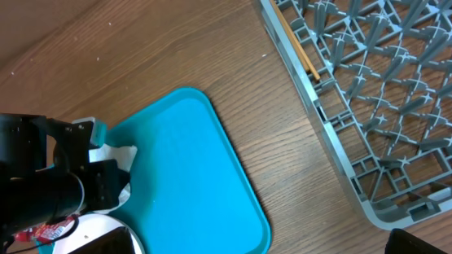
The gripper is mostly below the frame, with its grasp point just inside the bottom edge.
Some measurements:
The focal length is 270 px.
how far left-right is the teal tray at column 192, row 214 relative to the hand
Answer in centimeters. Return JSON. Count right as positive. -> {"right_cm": -11.0}
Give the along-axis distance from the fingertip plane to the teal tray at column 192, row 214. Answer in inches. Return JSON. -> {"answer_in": 10.9}
